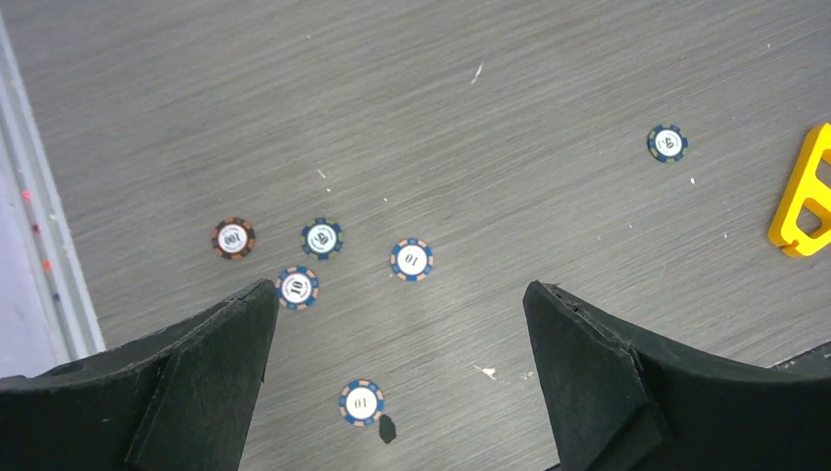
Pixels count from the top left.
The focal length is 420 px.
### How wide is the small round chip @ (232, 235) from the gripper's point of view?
Just about 4.1 cm.

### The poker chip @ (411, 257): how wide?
I'd estimate 4.1 cm.

